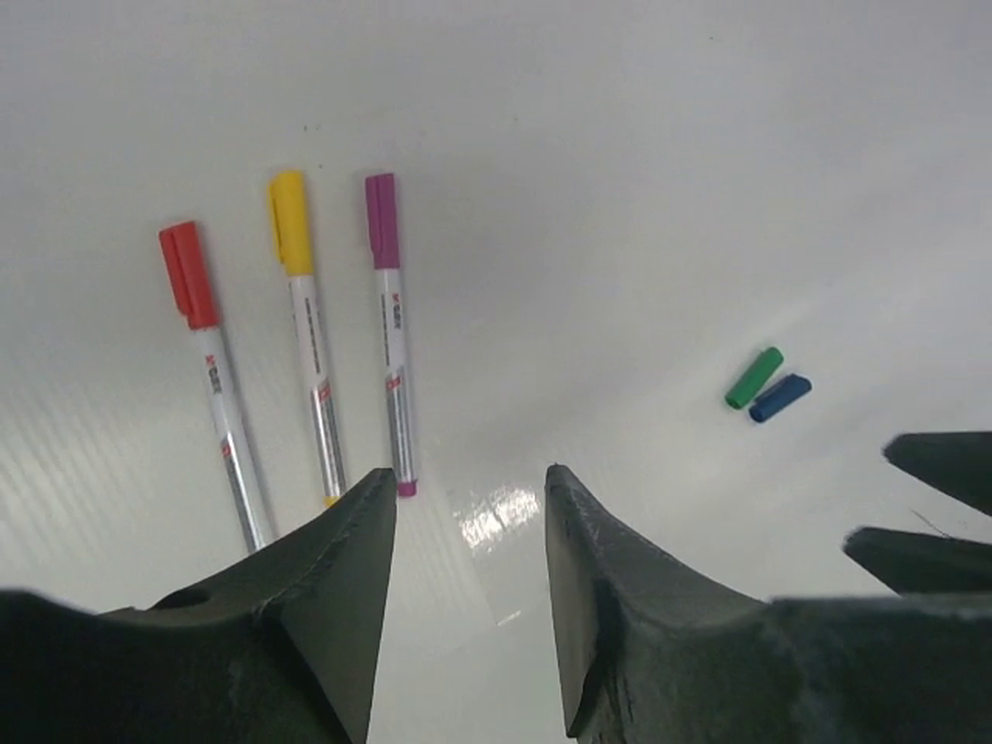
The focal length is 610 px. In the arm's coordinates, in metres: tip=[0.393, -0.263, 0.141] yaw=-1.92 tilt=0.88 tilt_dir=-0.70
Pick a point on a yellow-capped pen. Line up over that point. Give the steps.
Yellow-capped pen: pixel (287, 192)
Where the gripper would land: (370, 428)
Offset right in the picture ≈ -0.035 m
Offset up in the picture ≈ 0.096 m
Picture right, in the arm's axes = (cos(yaw), sin(yaw)) = (cos(-1.92), sin(-1.92)) = (-0.342, -0.940)
Picture up, in the arm's axes = (-sin(yaw), cos(yaw)) = (0.940, -0.342)
Move = offset right × picture right + offset up × picture up = -0.035 × (-0.342, -0.940) + 0.096 × (0.940, -0.342) = (0.102, 0.000) m
Goal = tip + move = (0.393, -0.263) + (0.102, 0.000) = (0.495, -0.263) m
Distance to move = √(0.102² + 0.000²) = 0.102 m
Lined up before the move (within 0.02 m)? 0.102 ≥ 0.02, so no
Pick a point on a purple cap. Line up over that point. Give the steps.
Purple cap: pixel (380, 186)
Where the gripper would land: (370, 428)
Offset right in the picture ≈ 0.002 m
Offset up in the picture ≈ 0.102 m
Picture right, in the arm's axes = (cos(yaw), sin(yaw)) = (cos(-1.92), sin(-1.92)) = (-0.342, -0.940)
Picture up, in the arm's axes = (-sin(yaw), cos(yaw)) = (0.940, -0.342)
Move = offset right × picture right + offset up × picture up = 0.002 × (-0.342, -0.940) + 0.102 × (0.940, -0.342) = (0.095, -0.037) m
Goal = tip + move = (0.393, -0.263) + (0.095, -0.037) = (0.488, -0.300) m
Distance to move = √(0.095² + (-0.037)²) = 0.102 m
Lined up before the move (within 0.02 m)? 0.102 ≥ 0.02, so no
